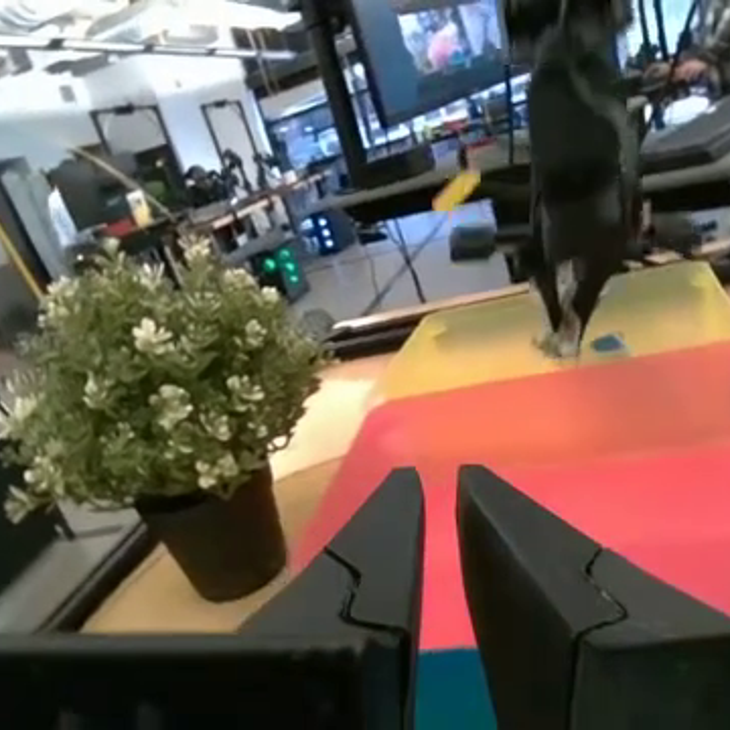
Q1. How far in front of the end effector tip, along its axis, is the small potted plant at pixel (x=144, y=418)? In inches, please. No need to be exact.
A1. 9 inches

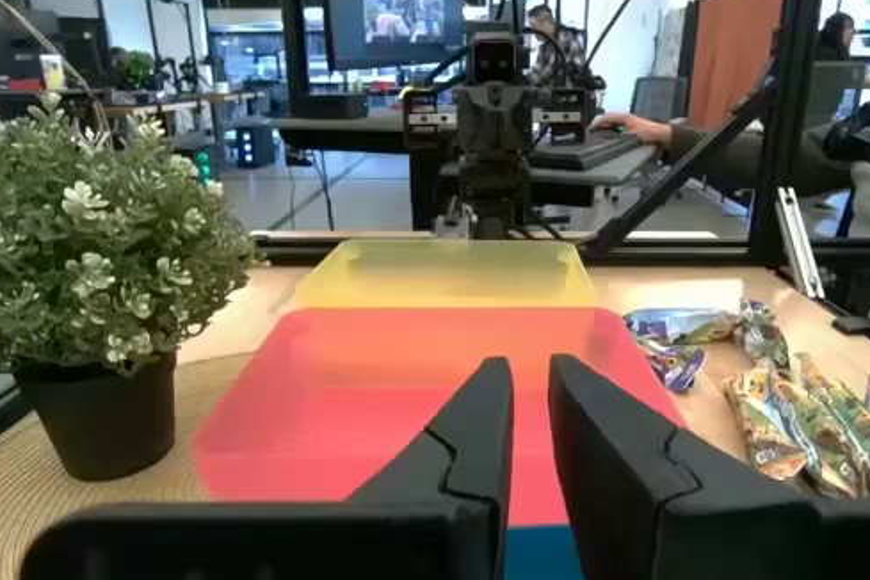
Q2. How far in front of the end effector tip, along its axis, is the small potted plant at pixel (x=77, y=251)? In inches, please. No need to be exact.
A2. 7 inches

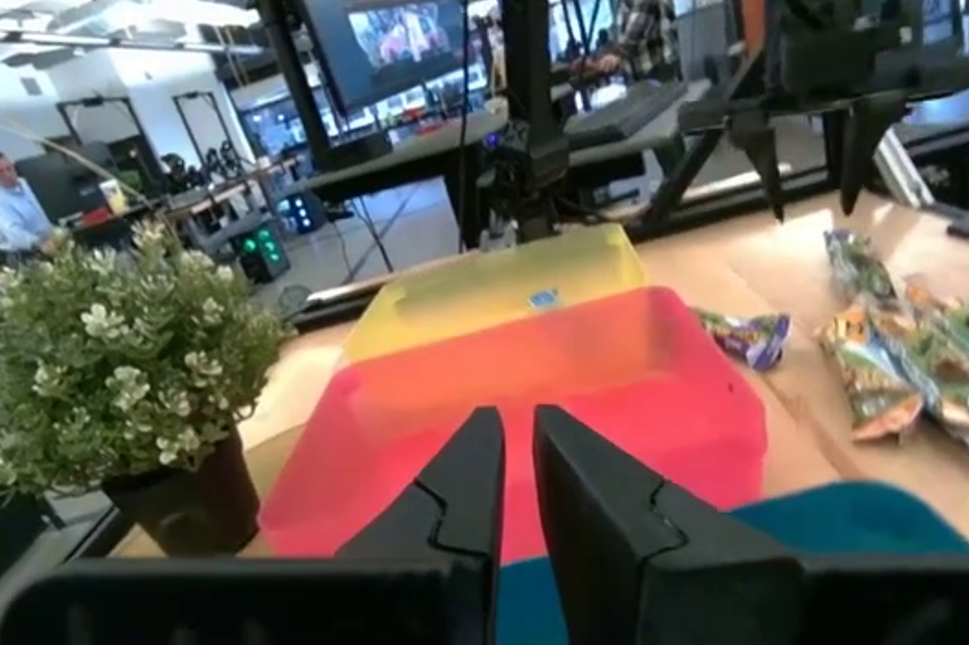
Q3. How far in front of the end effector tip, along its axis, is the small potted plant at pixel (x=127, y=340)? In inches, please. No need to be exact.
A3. 8 inches

